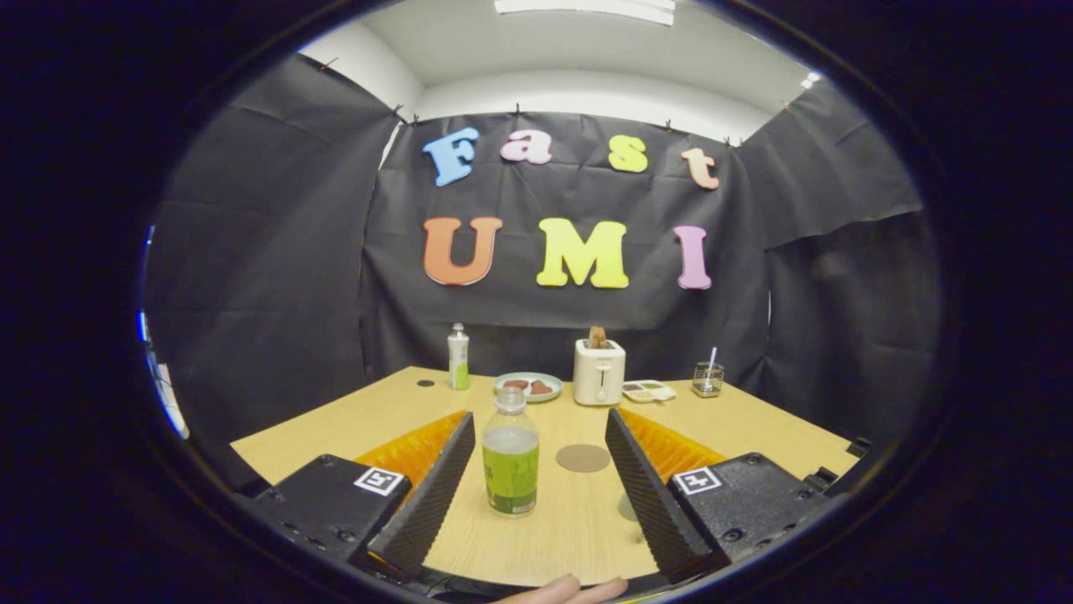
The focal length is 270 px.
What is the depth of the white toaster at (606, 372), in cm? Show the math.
Real span ≈ 12.6 cm
Edge pixels: (574, 371), (624, 373)
Apparent span = √((624 - 574)² + (373 - 371)²) = 50 px
Distance from the camera = focal length × real span / apparent span = 270 × 12.6 / 50 = 68.0 cm
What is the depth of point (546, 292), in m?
0.947
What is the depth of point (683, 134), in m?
1.003
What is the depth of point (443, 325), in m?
0.901
